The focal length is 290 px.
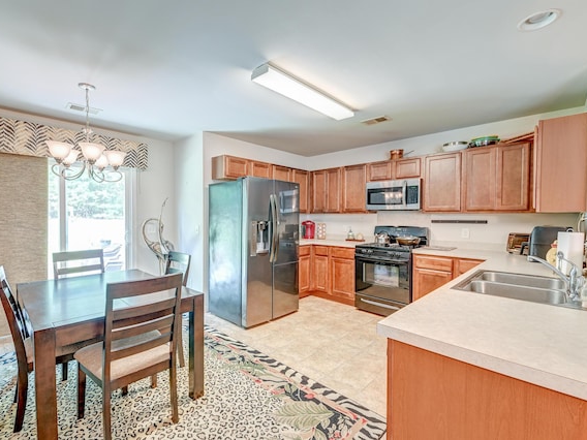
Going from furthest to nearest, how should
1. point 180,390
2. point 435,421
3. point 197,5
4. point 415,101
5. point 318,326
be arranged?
point 318,326 > point 415,101 > point 180,390 > point 197,5 > point 435,421

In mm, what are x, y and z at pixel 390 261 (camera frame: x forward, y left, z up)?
(3702, -1217, -532)

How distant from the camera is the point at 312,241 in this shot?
15.6 feet

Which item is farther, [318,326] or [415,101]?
[318,326]

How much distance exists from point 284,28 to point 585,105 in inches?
122

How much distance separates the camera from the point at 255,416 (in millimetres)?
1889

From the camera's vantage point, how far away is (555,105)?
2949mm

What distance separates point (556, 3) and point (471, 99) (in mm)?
1319

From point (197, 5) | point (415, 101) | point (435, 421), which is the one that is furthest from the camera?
point (415, 101)

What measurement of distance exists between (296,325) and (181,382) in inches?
59.9

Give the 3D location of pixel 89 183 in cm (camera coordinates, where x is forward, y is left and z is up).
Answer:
(360, 260, 46)

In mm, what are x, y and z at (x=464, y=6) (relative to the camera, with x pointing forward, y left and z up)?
(1544, -893, 1117)

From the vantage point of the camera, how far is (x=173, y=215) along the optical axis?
435 centimetres

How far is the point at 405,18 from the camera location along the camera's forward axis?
1.63m

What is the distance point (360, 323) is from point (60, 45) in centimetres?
374

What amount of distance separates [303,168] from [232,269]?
8.66 feet

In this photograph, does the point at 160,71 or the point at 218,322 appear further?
the point at 218,322

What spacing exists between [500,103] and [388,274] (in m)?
2.19

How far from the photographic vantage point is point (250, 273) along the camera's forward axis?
11.0 feet

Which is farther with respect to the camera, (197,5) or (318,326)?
(318,326)

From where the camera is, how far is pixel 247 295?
334 cm

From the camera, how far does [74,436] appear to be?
1.68m

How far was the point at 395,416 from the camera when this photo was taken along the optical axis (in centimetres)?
113
